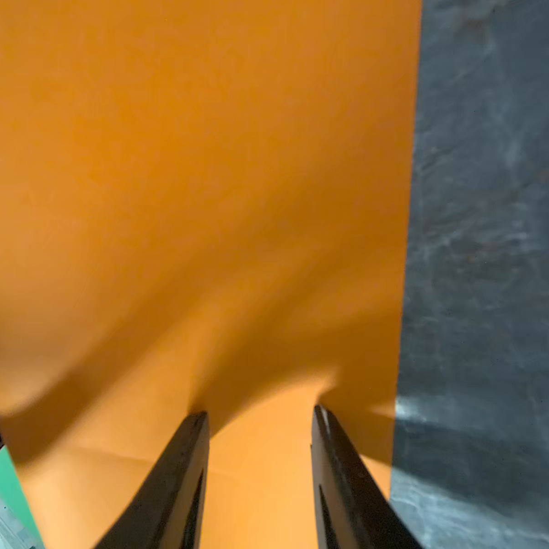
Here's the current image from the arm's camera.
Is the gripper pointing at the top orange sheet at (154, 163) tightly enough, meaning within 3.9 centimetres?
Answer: No
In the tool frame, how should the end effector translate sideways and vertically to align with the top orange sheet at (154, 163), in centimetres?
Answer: 2.4 centimetres to the left and 7.6 centimetres up.
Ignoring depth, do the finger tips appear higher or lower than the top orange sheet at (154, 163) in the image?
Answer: Lower.
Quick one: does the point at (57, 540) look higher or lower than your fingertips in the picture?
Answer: Lower.
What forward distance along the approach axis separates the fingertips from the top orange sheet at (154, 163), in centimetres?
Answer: Approx. 1.1 centimetres.
